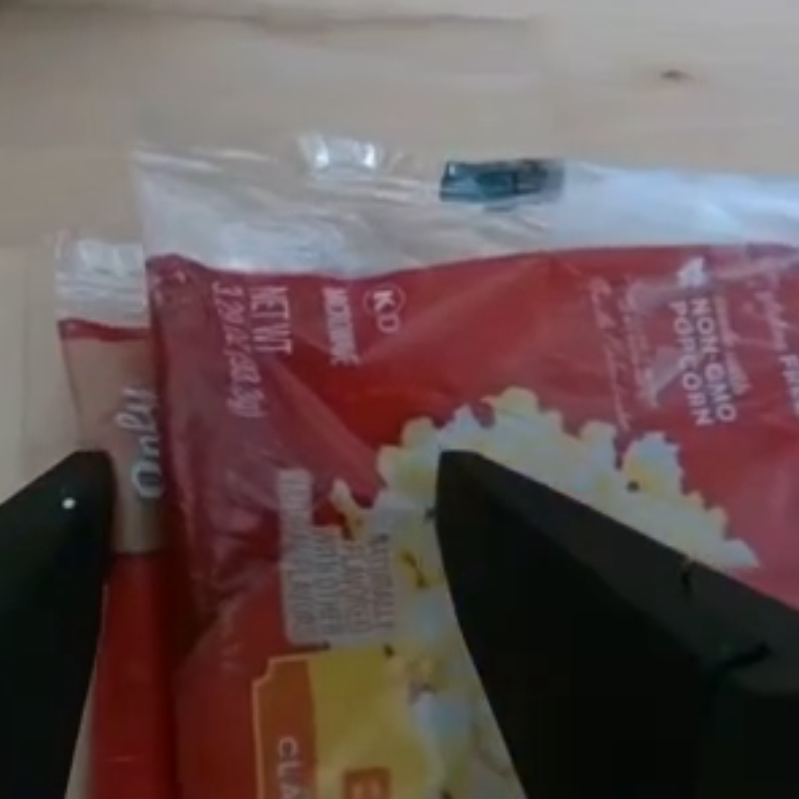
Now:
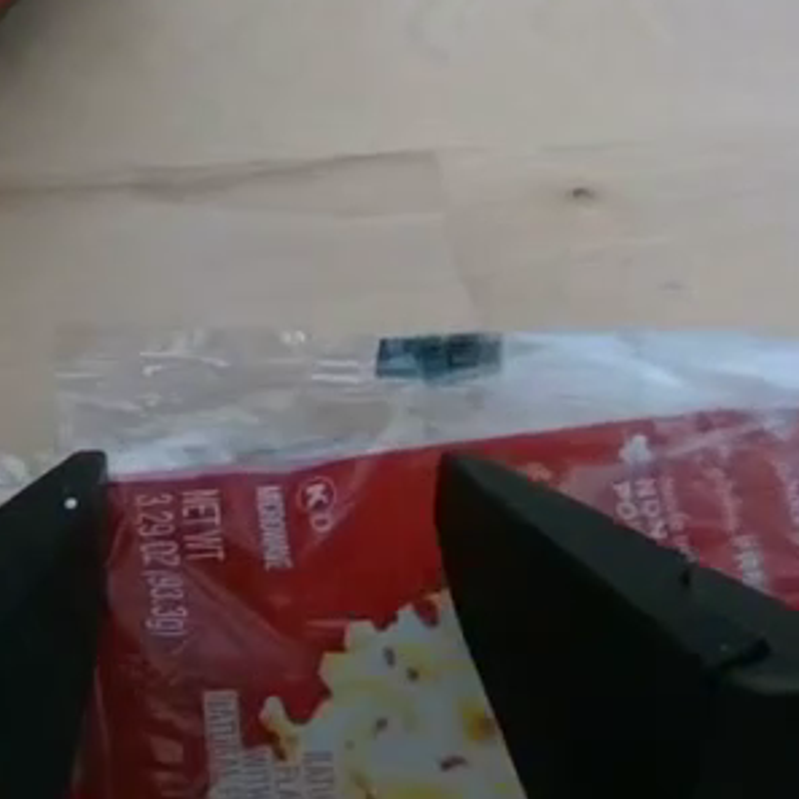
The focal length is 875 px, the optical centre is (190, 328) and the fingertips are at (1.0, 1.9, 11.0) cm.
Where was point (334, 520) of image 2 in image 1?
[401, 323]
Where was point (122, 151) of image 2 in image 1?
out of view
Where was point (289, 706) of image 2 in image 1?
[354, 490]
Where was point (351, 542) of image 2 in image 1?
[415, 345]
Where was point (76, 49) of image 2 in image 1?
out of view
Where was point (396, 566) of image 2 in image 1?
[457, 370]
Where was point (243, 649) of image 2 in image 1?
[313, 435]
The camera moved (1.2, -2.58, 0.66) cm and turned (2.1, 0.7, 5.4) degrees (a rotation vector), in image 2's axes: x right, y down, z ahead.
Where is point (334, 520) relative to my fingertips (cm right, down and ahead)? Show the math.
In image 1: (401, 323)
Lens distortion: small
Corrected for the turn = (401, 323) rotated by (-2.1, -0.7, -5.4) degrees = (390, 336)
Disparity in y = 336 - 520 = -184 px
Pixels from centre = 336 - 328 = 8 px
Depth = (focal length · move down - pixels from centre · move ahead) / disparity = (875 · (-2.58) - 8 · 0.66) / (-184) = (-2257.5 - 5.28) / (-184) = -2262.78 / (-184) = 12.3 cm
Right of the camera = (x - centre x) · depth / focal length = (334 - 190) · 12.3 / 875 = 2.0 cm
Down from the camera = (y - centre y) · depth / focal length = (520 - 328) · 12.3 / 875 = 2.7 cm
From the fingertips = (right, down, depth) - fingertips = (2.0, 2.7, 12.3) - (1.0, 1.9, 11.0) = (1.0, 0.8, 1.3) cm
Between the fingers? maybe
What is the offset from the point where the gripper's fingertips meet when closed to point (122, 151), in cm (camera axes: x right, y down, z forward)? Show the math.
In image 1: out of view, so can't triangulate
Depth by eye ≈ 15.4 cm
Right of the camera = (x - centre x) · depth / focal length = (122 - 190) · 15.4 / 875 = -1.2 cm
Down from the camera = (y - centre y) · depth / focal length = (151 - 328) · 15.4 / 875 = -3.1 cm
From the fingertips = (right, down, depth) - fingertips = (-1.2, -3.1, 15.4) - (1.0, 1.9, 11.0) = (-2.2, -5.0, 4.4) cm
Between the fingers? no
